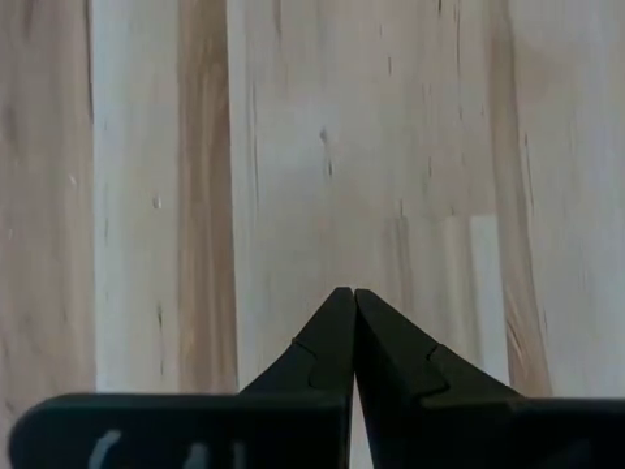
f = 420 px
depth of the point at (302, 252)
13.7 centimeters.
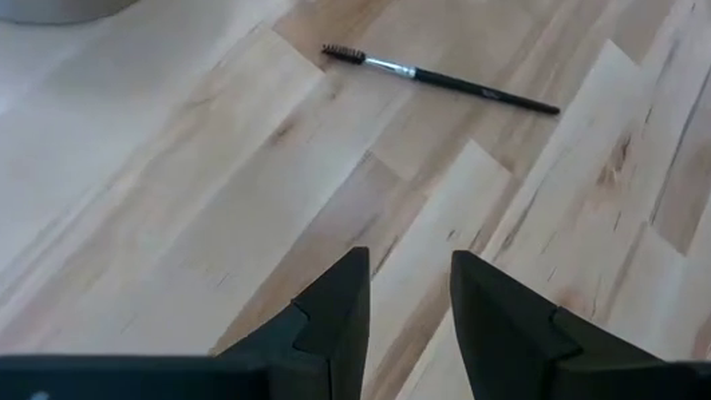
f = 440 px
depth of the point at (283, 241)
21.5 centimeters.
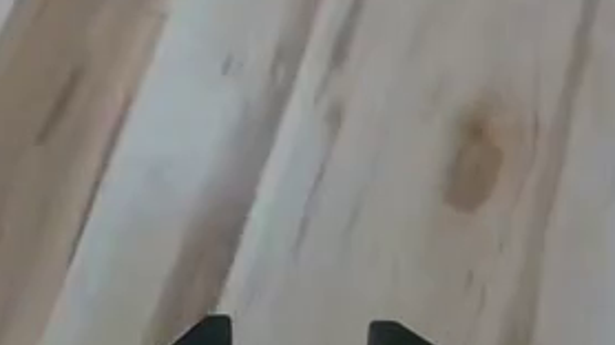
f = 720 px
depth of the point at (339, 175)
22.5 centimeters.
